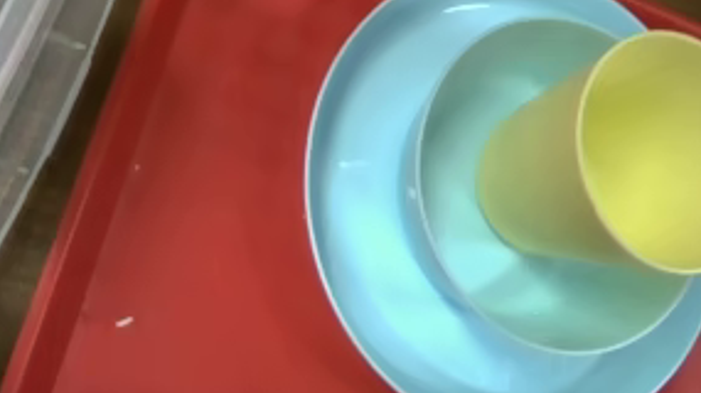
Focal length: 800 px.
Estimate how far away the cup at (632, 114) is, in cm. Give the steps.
Physical size ≈ 7.1 cm
Endpoints: (613, 262), (643, 35)
Apparent size = sqrt((643 - 613)^2 + (262 - 35)^2) = 229 px
Depth = focal length * physical size / apparent size = 800 * 7.1 / 229 = 24.8 cm
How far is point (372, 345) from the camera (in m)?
0.288
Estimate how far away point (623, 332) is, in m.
0.277
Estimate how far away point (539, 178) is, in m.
0.258
